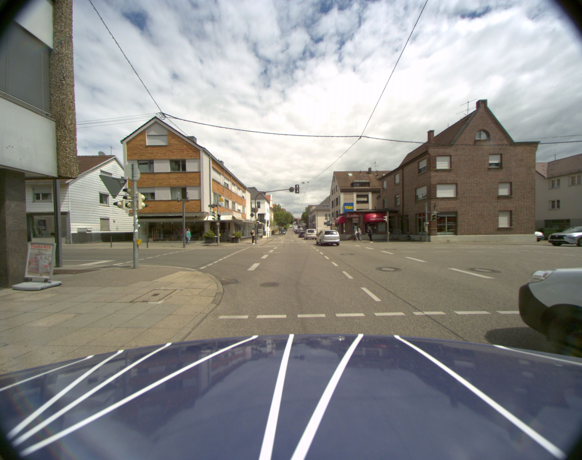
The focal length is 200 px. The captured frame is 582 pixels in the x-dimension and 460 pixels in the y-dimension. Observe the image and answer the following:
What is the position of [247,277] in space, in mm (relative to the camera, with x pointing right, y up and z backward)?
(-1632, -1615, -7395)

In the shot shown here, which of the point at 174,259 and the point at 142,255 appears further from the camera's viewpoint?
the point at 142,255

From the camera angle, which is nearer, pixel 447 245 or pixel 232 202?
pixel 447 245

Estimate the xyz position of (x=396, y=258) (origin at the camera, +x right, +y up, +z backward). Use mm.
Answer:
(5586, -1398, -10915)

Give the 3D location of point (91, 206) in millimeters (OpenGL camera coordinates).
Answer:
(-21163, 2681, -21595)

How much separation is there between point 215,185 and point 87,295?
66.8 ft

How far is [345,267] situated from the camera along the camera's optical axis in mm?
8685

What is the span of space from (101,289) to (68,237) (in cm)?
2152

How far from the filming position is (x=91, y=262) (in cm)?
1049

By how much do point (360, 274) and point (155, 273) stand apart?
24.6 ft

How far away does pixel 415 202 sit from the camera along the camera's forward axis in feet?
79.2

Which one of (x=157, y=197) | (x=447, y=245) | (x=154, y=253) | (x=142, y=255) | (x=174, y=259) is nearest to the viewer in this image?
(x=174, y=259)

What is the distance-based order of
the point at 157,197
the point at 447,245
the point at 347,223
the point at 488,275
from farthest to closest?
1. the point at 347,223
2. the point at 157,197
3. the point at 447,245
4. the point at 488,275

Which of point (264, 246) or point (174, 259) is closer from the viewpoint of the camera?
point (174, 259)

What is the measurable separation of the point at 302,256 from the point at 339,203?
117 feet

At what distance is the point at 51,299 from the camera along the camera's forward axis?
4.78 metres

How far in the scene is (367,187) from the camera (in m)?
43.7

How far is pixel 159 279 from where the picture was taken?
6565 millimetres

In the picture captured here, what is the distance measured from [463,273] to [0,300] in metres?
13.0

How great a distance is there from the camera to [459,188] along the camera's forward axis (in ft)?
69.3

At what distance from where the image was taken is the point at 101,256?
12476mm

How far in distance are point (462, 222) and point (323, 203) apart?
47.0 m

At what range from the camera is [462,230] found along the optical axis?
2124 cm
